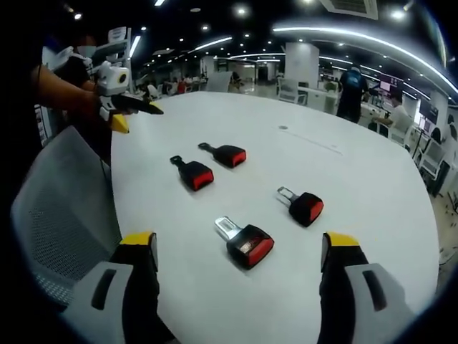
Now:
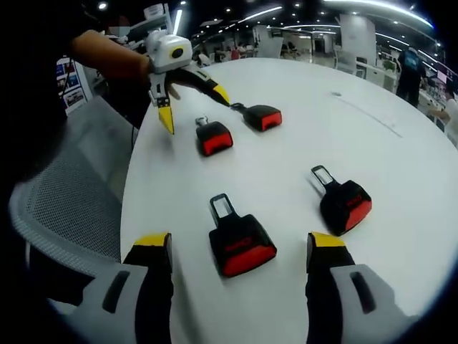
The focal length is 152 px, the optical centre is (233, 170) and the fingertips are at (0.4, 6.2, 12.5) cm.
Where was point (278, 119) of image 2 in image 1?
[243, 156]
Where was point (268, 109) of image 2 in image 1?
[235, 149]
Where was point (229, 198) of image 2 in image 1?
[229, 217]
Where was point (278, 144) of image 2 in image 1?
[248, 175]
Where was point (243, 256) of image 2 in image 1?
[256, 249]
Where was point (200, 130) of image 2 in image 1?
[183, 170]
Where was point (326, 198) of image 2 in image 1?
[292, 205]
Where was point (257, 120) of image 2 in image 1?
[228, 159]
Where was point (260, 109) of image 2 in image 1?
[228, 149]
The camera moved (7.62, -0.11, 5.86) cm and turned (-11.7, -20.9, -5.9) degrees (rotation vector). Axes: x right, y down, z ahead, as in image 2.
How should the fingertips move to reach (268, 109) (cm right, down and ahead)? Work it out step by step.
Match in image 1: (235, 149)
Lens distortion: too large to triangulate
Depth ≈ 26.7 cm
Right of the camera ≈ 6.5 cm
Down from the camera ≈ -11.7 cm
From the fingertips = (right, down, depth) - fingertips = (6.5, -11.7, 26.7) - (0.4, 6.2, 12.5) = (6.1, -17.9, 14.2) cm
Between the fingers? no
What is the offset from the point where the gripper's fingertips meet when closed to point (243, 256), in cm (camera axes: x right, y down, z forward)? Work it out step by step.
Match in image 1: (256, 249)
Lens distortion: large, but it mostly cancels out here
Corrected for the turn = (256, 249) rotated by (11.7, 20.9, 5.9) degrees = (307, 224)
Disparity in x = 307 - 243 = 64 px
Pixels from centre = 307 - 233 = 74 px
Depth = (focal length * move right - pixels from centre * move ahead) / disparity = (152 * 7.62 - 74 * 5.86) / 64 = (1158.24 - 433.64) / 64 = 724.6 / 64 = 11.3 cm
Right of the camera ≈ 0.9 cm
Down from the camera ≈ 7.1 cm
From the fingertips = (right, down, depth) - fingertips = (0.9, 7.1, 11.3) - (0.4, 6.2, 12.5) = (0.5, 0.9, -1.2) cm
Between the fingers? yes
